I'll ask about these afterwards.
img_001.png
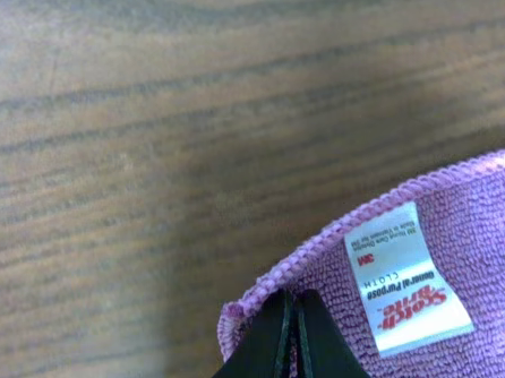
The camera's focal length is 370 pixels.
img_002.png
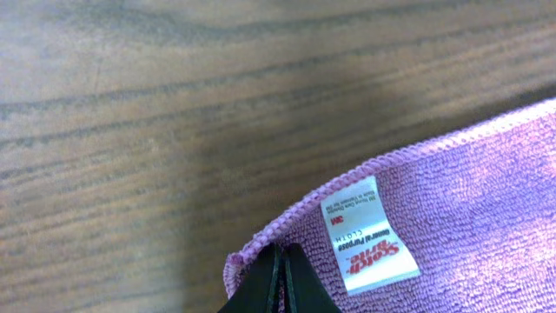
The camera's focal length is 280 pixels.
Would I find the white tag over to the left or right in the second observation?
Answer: right
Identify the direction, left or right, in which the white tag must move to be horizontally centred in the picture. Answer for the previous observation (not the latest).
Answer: left
